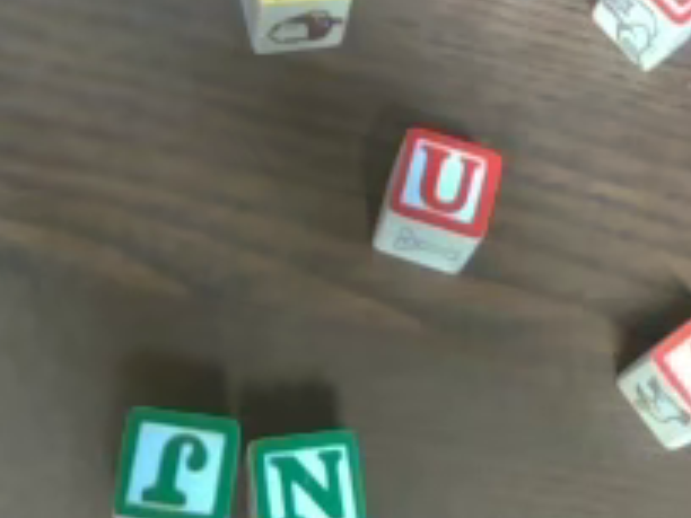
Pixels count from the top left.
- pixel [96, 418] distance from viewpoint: 326 mm
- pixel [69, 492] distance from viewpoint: 317 mm
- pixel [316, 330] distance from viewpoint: 344 mm
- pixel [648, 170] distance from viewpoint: 380 mm
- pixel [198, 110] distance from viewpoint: 365 mm
